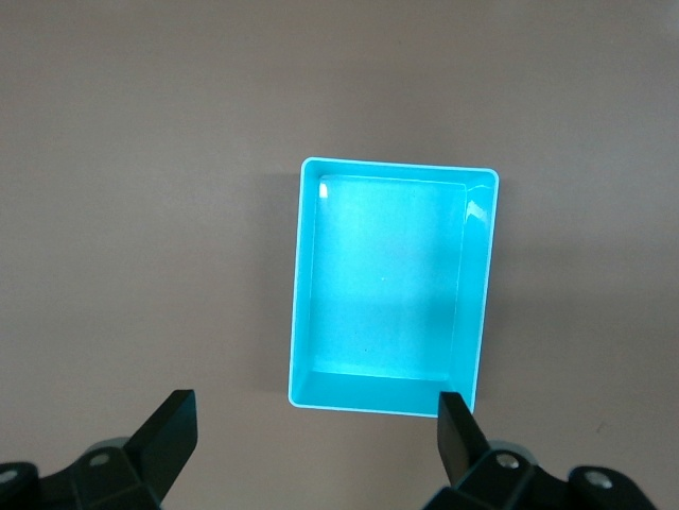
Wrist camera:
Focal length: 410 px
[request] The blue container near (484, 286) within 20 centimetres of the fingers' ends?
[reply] No
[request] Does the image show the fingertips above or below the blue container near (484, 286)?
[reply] Below
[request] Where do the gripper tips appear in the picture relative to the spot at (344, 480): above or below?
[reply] Above
